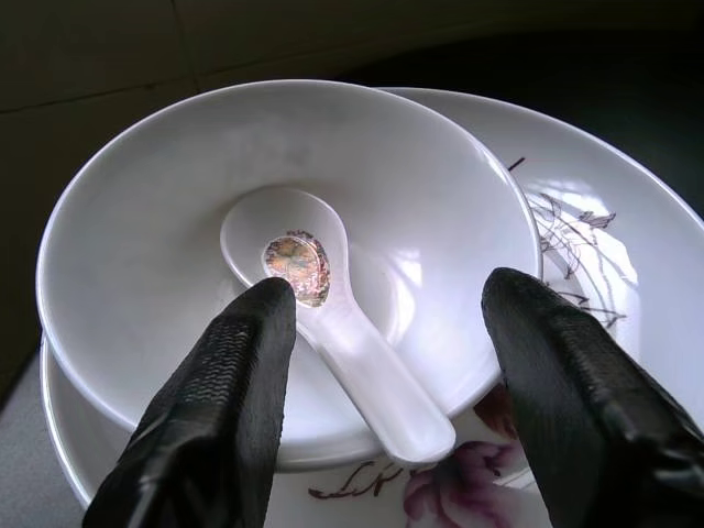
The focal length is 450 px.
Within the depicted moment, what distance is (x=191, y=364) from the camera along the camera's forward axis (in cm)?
6.7

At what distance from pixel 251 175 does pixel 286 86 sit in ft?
0.107

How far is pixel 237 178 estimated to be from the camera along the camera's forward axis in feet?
0.511

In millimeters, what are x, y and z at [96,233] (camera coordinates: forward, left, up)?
(123, 71, 7)

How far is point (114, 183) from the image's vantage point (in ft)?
0.420

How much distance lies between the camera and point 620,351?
0.218 ft

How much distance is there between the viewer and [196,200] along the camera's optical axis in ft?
0.489

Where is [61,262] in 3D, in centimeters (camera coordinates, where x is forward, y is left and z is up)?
(11.1, 7.3, -0.1)

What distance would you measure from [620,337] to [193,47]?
0.880 feet

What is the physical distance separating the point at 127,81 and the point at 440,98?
0.630ft

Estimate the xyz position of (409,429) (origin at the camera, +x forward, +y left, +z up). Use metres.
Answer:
(0.099, -0.013, -0.038)

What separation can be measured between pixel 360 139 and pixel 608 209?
9.5 centimetres

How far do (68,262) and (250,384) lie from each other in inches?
3.01

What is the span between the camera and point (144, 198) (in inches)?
5.37

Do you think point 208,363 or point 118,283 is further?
point 118,283

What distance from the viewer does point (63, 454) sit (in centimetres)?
10.7

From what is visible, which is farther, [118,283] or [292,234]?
[292,234]

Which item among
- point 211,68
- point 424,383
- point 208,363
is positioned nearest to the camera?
point 208,363

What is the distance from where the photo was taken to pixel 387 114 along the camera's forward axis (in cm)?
15.3

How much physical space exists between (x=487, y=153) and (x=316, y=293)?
73mm

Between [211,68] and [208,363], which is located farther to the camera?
[211,68]

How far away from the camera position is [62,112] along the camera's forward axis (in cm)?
26.1

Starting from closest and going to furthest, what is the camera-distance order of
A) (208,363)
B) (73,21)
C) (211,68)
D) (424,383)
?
(208,363)
(424,383)
(73,21)
(211,68)
